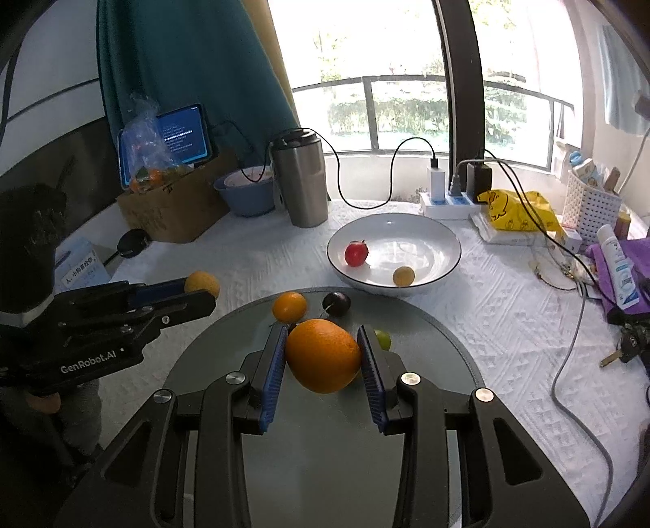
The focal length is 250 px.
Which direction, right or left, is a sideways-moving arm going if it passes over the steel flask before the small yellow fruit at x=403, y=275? Right
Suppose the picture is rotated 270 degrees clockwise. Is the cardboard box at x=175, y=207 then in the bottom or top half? Bottom
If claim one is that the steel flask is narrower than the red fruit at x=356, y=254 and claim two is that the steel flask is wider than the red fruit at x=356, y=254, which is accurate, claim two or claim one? Claim two
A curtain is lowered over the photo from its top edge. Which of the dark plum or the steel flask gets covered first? The steel flask
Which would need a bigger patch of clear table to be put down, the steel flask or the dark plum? The steel flask
